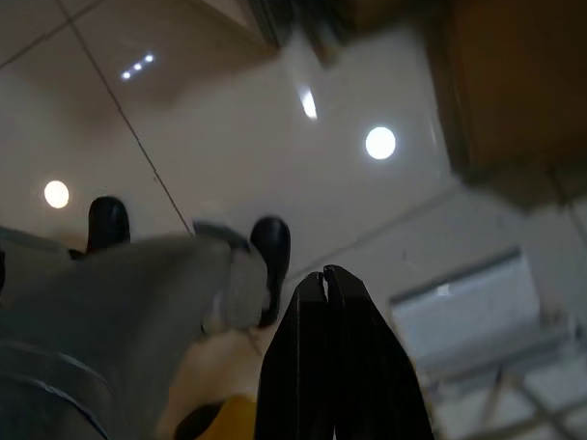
**Estimate the real-world distance between pixel column 501, row 433 and pixel column 471, row 264. Give it in m.**
0.249

**Report the depth value at pixel column 391, row 111. Give it in m.**
0.640

**Distance of pixel column 93, row 64 relative to pixel column 509, row 347, in m?**
0.814

**Range to pixel column 509, row 347, in m?**
0.577

**Taking depth into account, what's the distance between pixel column 360, row 186 and pixel column 391, row 111, in m?**
0.133

**From the camera, how far is pixel column 471, row 264, in m?**
0.646

**How far does pixel column 466, row 328 lie from the point of view of this shot, in m?**
0.644

**Guess how far pixel column 93, row 64 is from the lens. Give it in m.**
0.673

